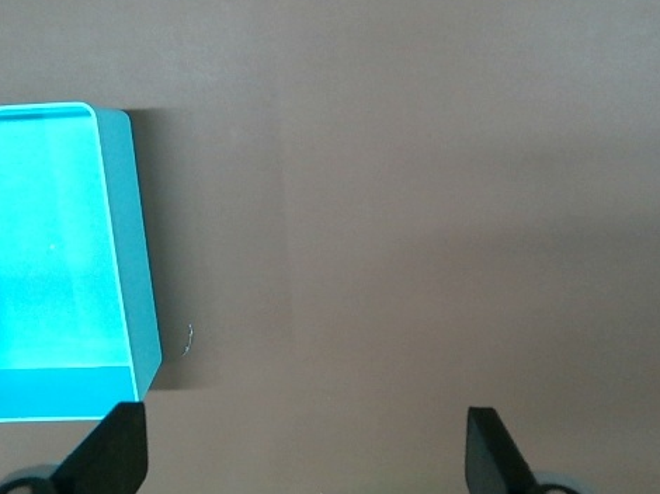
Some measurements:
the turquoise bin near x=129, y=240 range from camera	22.6 in.
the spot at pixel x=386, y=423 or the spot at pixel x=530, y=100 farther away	The spot at pixel x=386, y=423.
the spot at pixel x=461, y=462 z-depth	27.0 in.
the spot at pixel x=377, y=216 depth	23.9 in.
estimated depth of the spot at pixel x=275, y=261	24.6 in.
